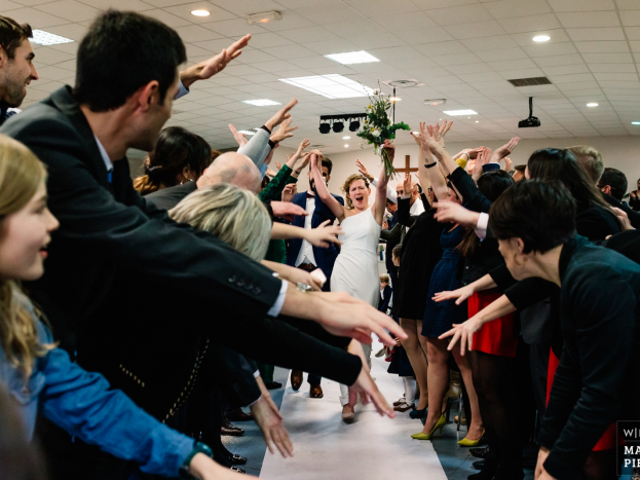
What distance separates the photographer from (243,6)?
6.46 m

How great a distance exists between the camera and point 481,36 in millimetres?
7304

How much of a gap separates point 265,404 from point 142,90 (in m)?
0.87

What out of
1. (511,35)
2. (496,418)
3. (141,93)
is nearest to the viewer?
(141,93)

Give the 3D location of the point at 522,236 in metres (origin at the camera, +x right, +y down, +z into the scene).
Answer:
(0.60, -0.01, 1.70)

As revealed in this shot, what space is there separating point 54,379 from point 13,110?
8.19ft

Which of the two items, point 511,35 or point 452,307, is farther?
point 511,35

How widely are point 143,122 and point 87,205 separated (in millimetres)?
274

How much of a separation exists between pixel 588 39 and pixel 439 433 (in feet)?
18.6

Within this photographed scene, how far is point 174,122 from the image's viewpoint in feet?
44.5

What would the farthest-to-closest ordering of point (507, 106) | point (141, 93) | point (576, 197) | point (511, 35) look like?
point (507, 106) > point (511, 35) > point (576, 197) > point (141, 93)

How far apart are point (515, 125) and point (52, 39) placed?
10044mm

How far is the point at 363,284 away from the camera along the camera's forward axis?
4.26 m

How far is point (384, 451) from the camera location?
11.6 ft

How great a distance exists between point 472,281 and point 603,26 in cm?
503

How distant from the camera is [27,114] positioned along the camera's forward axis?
3.52ft

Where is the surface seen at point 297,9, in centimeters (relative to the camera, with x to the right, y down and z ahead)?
(-25, -260, 654)

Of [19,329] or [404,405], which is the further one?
[404,405]

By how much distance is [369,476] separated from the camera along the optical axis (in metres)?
3.15

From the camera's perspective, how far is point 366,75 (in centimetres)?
928

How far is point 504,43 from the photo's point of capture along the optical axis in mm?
7522

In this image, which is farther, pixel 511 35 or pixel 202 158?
pixel 511 35

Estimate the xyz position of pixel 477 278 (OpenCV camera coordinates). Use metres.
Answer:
(0.87, 0.21, 3.19)
